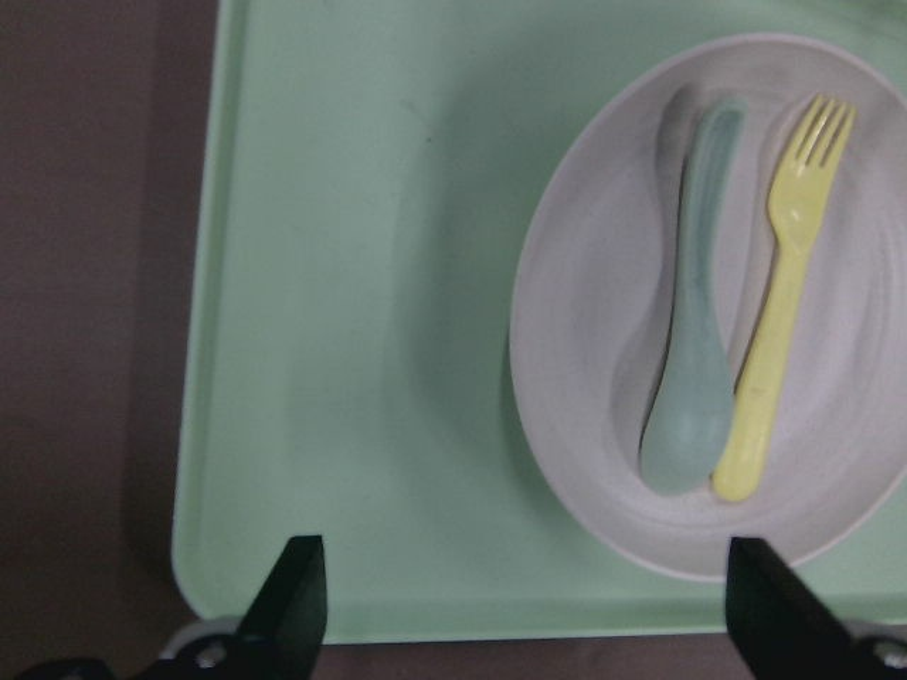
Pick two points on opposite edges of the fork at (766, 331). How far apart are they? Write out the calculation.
Real size ≈ 16.8 cm
Endpoints: (723, 497), (827, 97)
Size in pixels = √((827 - 723)² + (497 - 97)²) = 413 px
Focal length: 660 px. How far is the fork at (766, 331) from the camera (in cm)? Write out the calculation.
Distance = focal length × real size / size in pixels = 660 × 16.8 / 413 = 26.8 cm
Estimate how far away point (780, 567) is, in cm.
12.3
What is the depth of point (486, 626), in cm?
26.2
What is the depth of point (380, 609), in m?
0.25
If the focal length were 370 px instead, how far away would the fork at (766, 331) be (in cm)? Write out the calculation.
Distance = focal length × real size / size in pixels = 370 × 16.8 / 413 = 15.1 cm
